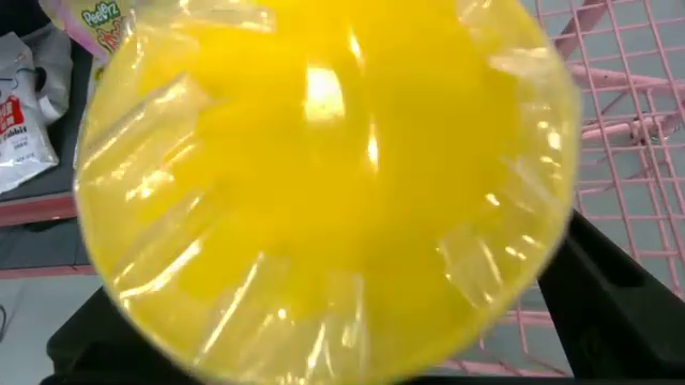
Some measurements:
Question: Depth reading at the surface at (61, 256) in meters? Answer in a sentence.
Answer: The surface at (61, 256) sits about 1.002 meters away.

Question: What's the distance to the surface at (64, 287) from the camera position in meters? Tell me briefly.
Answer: Looks like 1.099 meters.

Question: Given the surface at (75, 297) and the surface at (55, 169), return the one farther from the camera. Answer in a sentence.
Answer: The farther one is the surface at (75, 297).

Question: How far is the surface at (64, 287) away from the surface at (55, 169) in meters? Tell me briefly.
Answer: Looks like 0.809 meters.

